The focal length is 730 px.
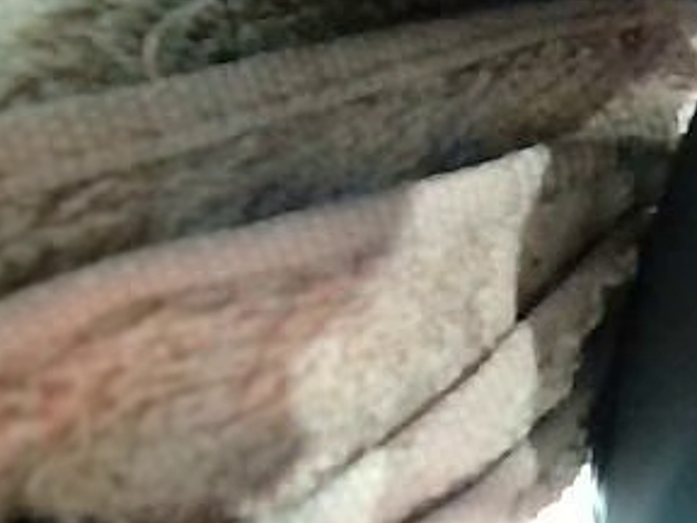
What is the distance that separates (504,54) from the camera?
0.068 m

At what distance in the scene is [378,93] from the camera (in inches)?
2.65

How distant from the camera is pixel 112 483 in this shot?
0.260 ft

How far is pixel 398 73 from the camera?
0.067 meters

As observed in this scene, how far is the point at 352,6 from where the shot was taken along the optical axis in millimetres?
71

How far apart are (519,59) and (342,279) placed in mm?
27

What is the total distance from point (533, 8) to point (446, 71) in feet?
0.037

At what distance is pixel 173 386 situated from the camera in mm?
75

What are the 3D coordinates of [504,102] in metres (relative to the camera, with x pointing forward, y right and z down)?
(0.069, 0.015, -0.015)

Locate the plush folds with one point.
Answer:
(182, 303)

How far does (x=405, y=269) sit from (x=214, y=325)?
1.8cm

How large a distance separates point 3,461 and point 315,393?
1.07 inches

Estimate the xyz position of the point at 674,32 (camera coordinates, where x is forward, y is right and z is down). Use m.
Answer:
(0.069, 0.033, -0.023)

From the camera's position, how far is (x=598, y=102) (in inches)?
2.80

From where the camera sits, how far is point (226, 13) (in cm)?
7.3
